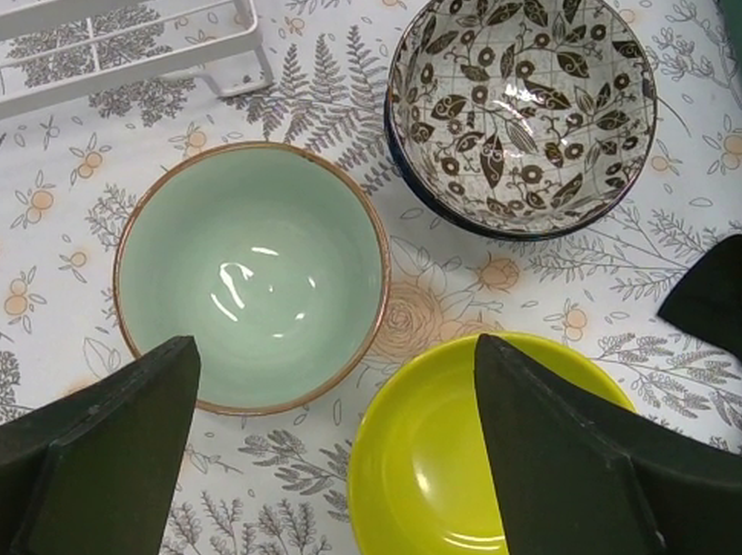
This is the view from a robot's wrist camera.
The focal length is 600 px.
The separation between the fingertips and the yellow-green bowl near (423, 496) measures 0.154 m.
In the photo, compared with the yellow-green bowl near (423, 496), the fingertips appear higher.
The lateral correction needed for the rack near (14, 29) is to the left.
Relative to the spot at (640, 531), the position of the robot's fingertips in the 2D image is higher.
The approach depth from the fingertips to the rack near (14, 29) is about 0.152 m.
